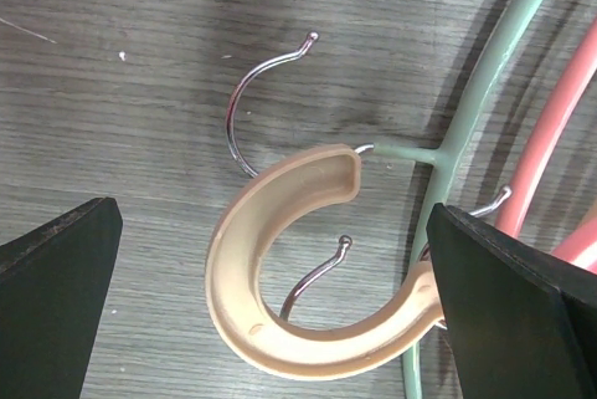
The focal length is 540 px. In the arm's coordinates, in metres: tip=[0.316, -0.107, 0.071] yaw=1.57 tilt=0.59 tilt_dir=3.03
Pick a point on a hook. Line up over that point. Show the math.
Hook: at (493, 204)
Going straight down, the gripper lands at: (269, 215)
Error right in the picture: about 0.093 m
Error up in the picture: about -0.021 m (measured parallel to the ground, though from here the point appears above the landing spot)
Picture right, in the arm's axes = (cos(yaw), sin(yaw)) = (cos(1.57), sin(1.57)) = (0.001, 1.000)
Picture up, in the arm's axes = (-sin(yaw), cos(yaw)) = (-1.000, 0.001)
Move = error right * picture right + error up * picture up = 0.093 * (0.001, 1.000) + (-0.021) * (-1.000, 0.001) = (0.021, 0.093) m
New position = tip + move = (0.316, -0.107) + (0.021, 0.093) = (0.337, -0.014) m
Distance to move = sqrt(0.021^2 + 0.093^2) = 0.095 m
Lined up before moving (within 0.02 m)? 0.095 >= 0.02, so no
